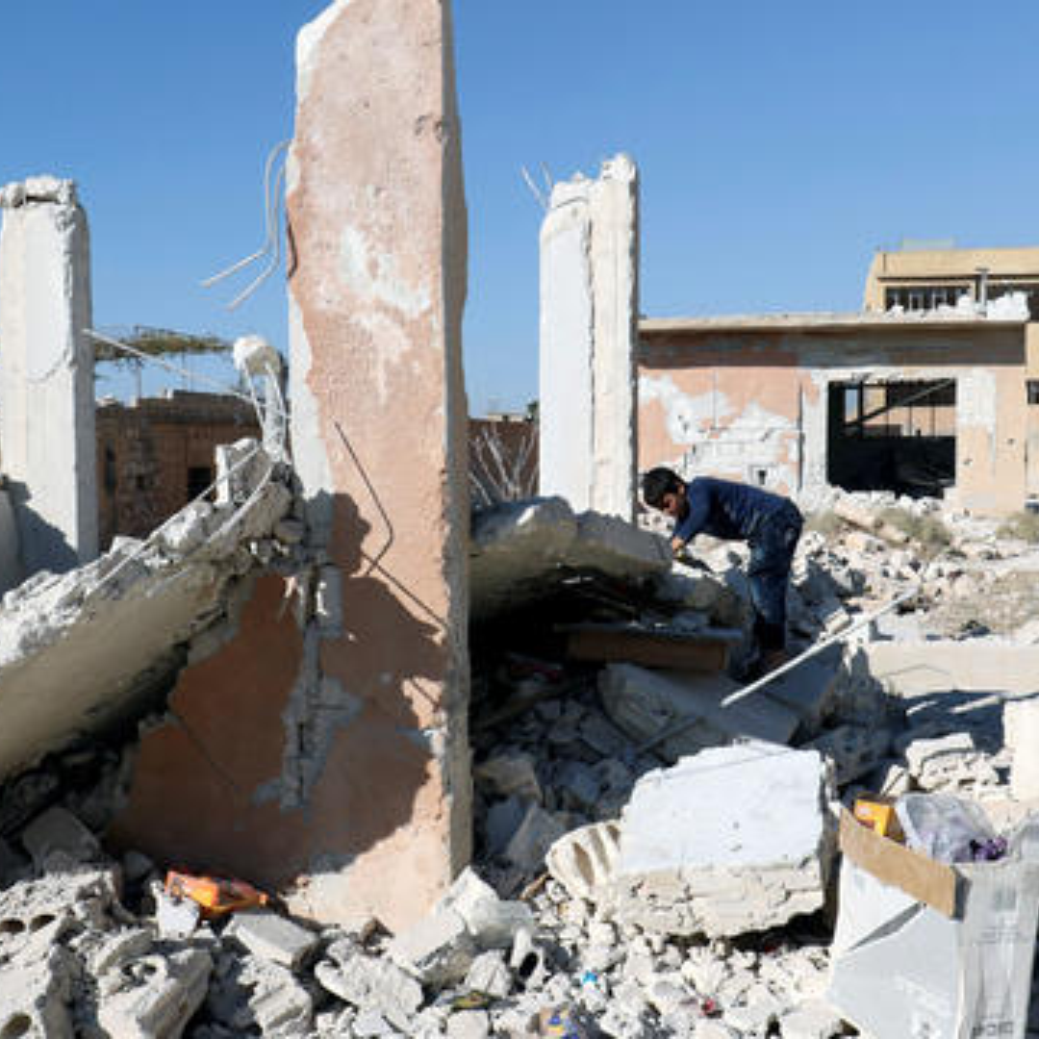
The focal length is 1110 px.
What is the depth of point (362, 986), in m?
3.312
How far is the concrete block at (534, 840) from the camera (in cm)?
407.0
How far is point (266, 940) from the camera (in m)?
3.488
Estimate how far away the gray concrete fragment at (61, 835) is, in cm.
379.9
